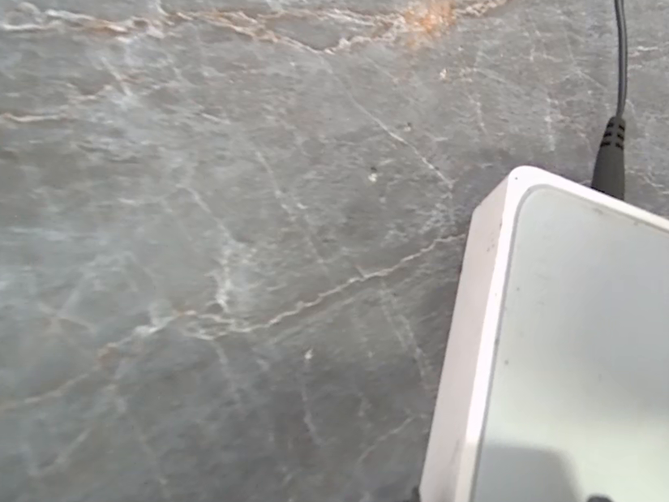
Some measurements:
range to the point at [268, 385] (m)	0.115
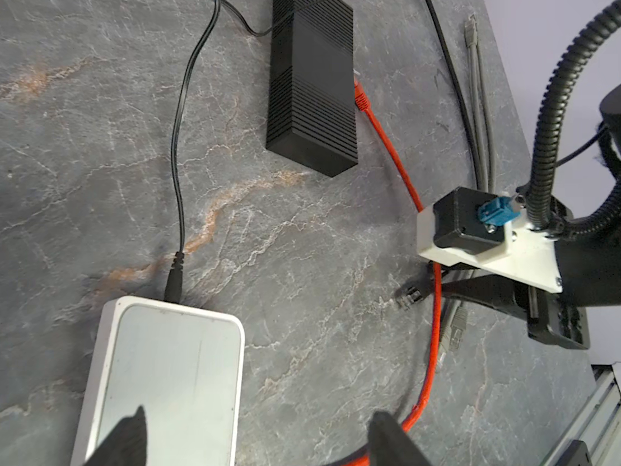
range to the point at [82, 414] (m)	0.153
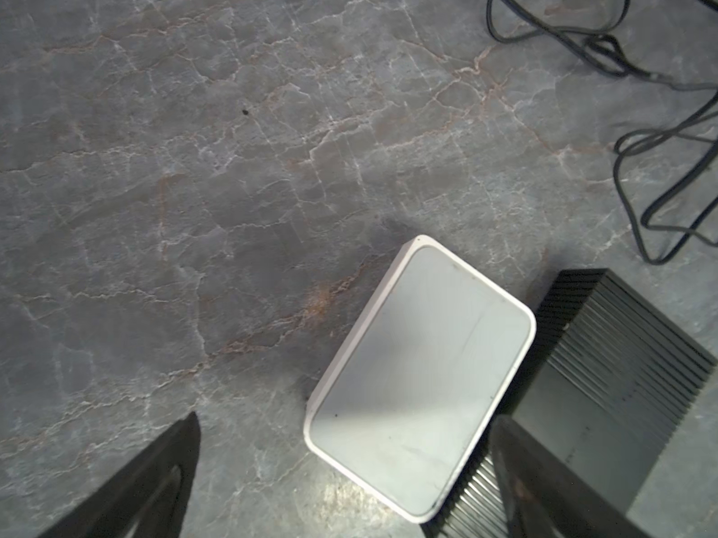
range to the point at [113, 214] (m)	0.149
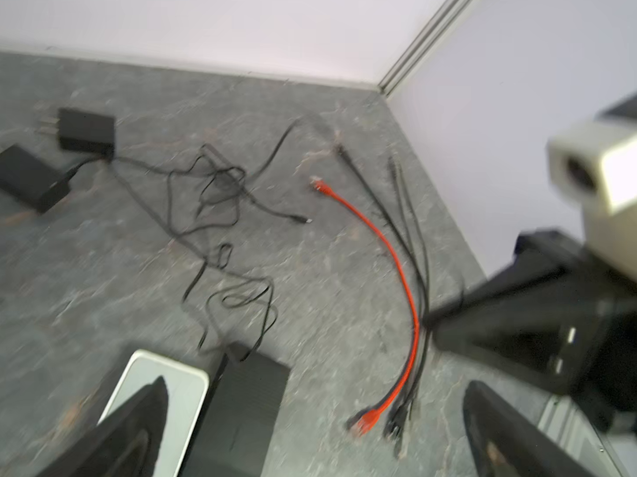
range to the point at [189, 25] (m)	0.405
